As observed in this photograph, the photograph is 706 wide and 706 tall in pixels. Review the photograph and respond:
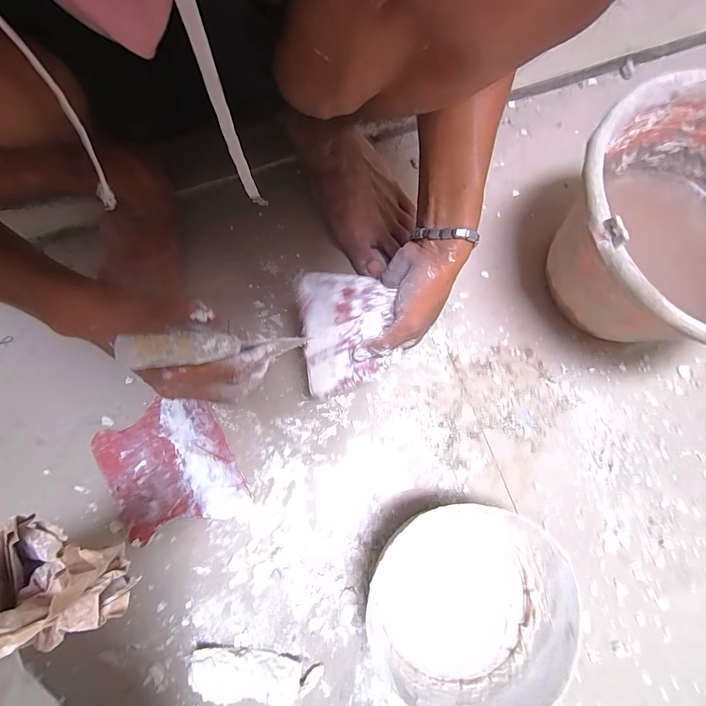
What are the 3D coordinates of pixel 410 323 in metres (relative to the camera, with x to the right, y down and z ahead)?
(0.052, -0.025, 0.338)

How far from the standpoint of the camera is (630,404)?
44.5 centimetres

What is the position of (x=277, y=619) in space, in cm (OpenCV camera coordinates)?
(-7.9, 27.9, 37.1)

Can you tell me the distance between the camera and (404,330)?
13.42 inches

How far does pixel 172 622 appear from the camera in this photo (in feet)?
1.20

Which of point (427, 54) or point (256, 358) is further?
point (256, 358)

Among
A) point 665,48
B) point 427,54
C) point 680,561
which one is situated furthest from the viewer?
point 665,48

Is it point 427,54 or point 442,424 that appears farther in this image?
point 442,424

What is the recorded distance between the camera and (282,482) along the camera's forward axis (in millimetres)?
405

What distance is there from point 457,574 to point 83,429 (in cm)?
44.6

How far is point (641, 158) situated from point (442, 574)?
1.612 ft

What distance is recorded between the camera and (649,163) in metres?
0.42

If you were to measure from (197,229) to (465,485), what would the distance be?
445 millimetres

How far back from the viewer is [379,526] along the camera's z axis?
1.306 feet

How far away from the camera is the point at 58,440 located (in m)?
0.41

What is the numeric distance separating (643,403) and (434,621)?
34.5cm

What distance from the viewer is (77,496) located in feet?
1.28

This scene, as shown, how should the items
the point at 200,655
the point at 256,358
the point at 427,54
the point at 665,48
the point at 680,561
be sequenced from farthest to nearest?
the point at 665,48, the point at 680,561, the point at 200,655, the point at 256,358, the point at 427,54

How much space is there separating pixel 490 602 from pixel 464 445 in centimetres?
16.4

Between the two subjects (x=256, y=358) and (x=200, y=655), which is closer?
(x=256, y=358)

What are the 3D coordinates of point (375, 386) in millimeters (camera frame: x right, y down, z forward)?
(27, 40, 436)

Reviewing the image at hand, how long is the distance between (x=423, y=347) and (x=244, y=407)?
222 mm

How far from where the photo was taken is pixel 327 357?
14.46 inches
